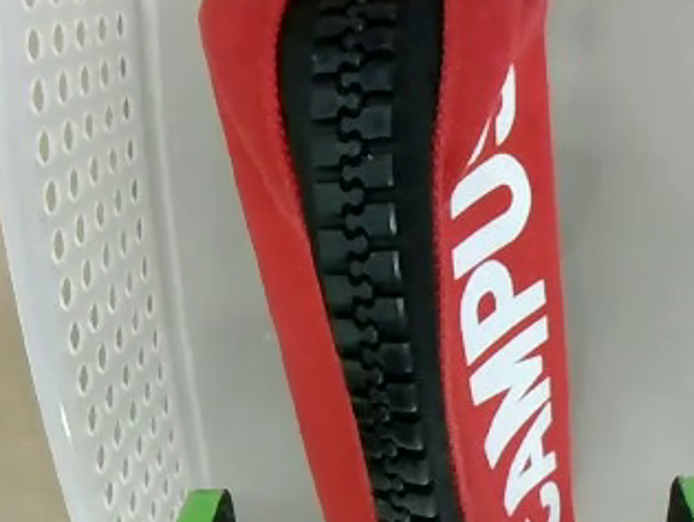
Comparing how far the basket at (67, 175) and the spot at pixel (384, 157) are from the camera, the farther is the basket at (67, 175).
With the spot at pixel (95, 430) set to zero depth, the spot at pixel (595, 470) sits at 0.060 m.
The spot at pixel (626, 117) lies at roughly 0.221 m from the camera.
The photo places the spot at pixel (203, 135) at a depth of 0.234 m.
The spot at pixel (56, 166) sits 0.182 m from the camera.
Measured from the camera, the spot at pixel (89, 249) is 0.200 m away.
